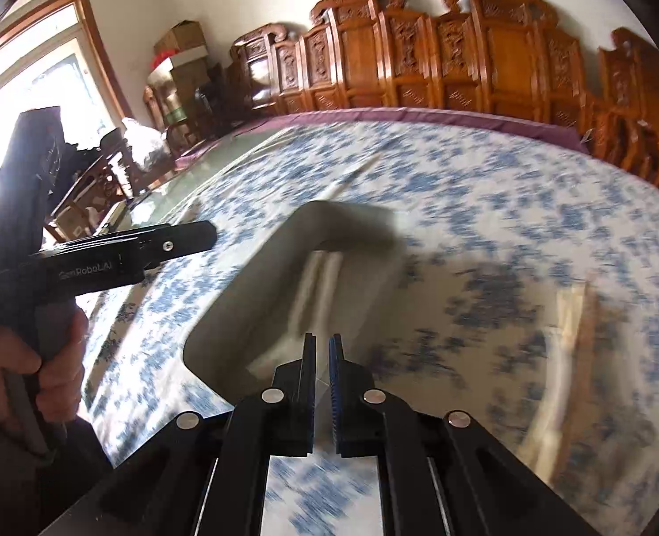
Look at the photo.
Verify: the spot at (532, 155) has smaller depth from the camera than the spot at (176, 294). no
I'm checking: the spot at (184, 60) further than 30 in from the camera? yes
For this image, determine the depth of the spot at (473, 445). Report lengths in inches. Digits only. 2.1
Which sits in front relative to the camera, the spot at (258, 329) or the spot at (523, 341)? spot at (523, 341)
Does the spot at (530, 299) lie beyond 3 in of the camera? yes
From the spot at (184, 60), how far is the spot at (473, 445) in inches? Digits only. 85.0
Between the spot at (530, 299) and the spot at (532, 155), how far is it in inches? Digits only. 14.0
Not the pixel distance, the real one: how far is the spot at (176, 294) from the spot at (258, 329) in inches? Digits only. 6.1
